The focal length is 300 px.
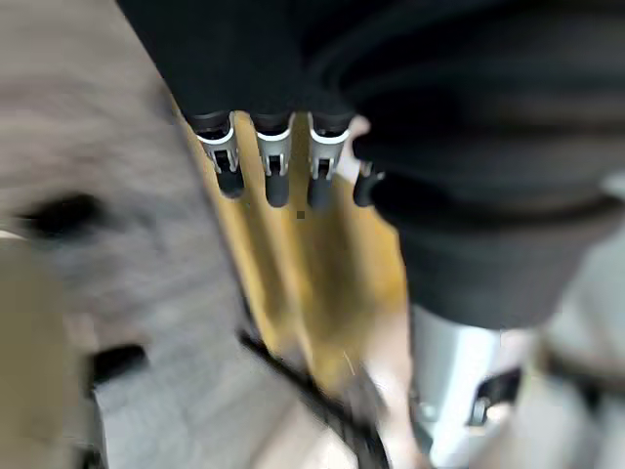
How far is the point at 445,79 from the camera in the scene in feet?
0.237

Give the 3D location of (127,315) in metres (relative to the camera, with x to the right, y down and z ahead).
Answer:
(-0.372, 0.119, 0.591)

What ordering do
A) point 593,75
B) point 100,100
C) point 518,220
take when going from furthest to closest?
point 100,100
point 518,220
point 593,75

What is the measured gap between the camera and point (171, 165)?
609 millimetres

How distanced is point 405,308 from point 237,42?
1.210 feet

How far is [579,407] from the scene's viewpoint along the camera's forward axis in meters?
0.408

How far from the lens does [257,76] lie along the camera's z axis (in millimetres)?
80

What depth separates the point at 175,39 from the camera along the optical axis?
83 millimetres

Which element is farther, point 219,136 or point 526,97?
point 219,136

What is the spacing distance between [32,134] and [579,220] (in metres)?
0.691

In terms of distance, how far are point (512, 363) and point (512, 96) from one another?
0.187 metres

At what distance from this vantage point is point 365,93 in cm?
8.6

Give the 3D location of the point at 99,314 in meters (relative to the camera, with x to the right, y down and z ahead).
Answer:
(-0.407, 0.112, 0.564)

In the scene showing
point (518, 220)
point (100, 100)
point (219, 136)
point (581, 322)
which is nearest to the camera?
point (518, 220)

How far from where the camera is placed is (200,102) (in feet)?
0.297

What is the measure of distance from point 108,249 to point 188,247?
0.139 meters

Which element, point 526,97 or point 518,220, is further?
point 518,220

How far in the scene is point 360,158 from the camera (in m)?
0.106

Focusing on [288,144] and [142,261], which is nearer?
[288,144]

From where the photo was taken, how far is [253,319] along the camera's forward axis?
0.755 m

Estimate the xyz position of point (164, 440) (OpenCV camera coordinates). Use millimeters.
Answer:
(-333, 401, 657)

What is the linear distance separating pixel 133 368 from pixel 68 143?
0.427 meters

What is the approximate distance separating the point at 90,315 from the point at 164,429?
29.5 cm
